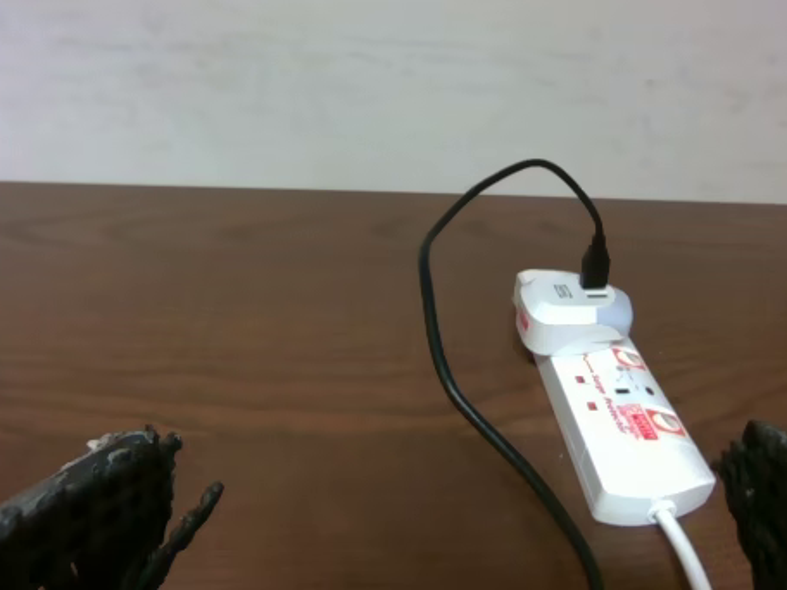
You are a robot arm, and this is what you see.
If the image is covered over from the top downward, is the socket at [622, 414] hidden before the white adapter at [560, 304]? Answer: No.
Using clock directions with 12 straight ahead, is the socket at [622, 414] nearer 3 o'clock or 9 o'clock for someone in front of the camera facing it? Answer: 9 o'clock.
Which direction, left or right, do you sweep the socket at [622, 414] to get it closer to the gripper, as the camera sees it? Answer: Left.
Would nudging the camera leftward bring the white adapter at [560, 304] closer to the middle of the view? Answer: No.
